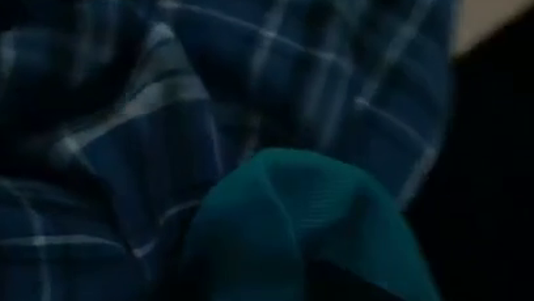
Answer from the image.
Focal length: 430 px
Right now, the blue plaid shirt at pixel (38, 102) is 7.8 cm from the gripper tips.
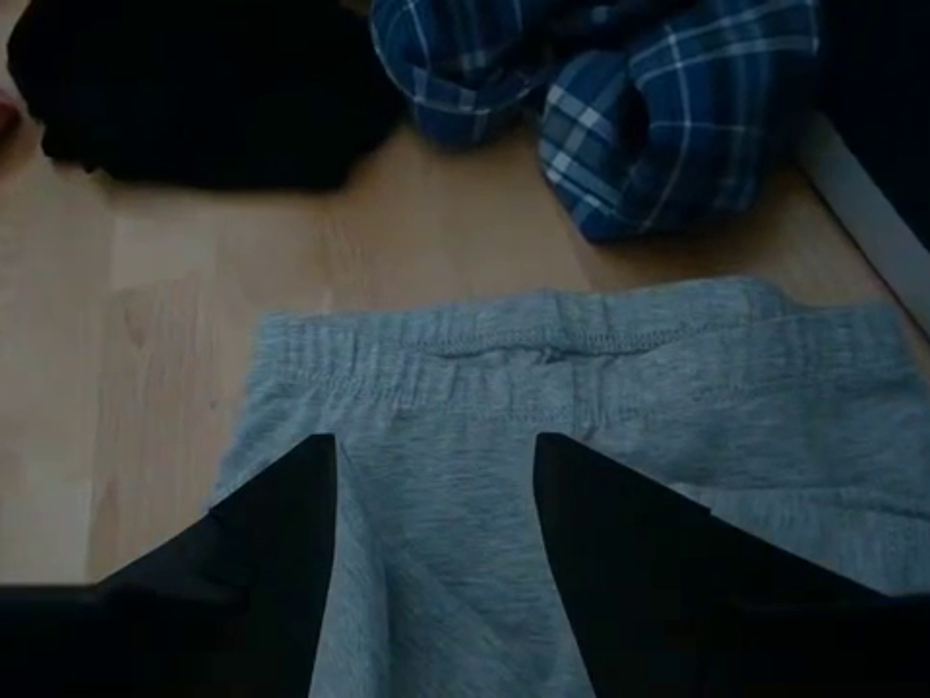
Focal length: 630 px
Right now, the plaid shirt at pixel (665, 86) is 14.7 cm from the gripper tips.
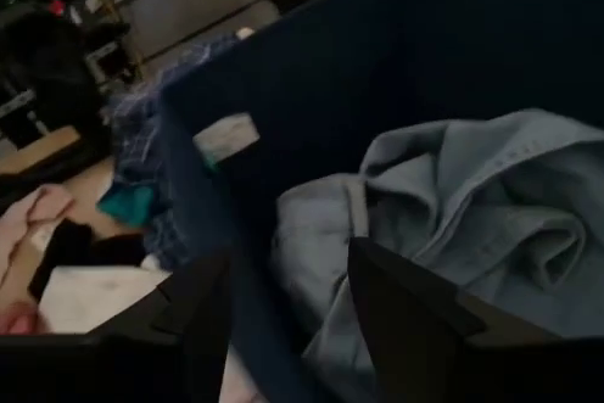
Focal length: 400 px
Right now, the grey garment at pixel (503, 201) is 25.7 cm from the gripper tips.
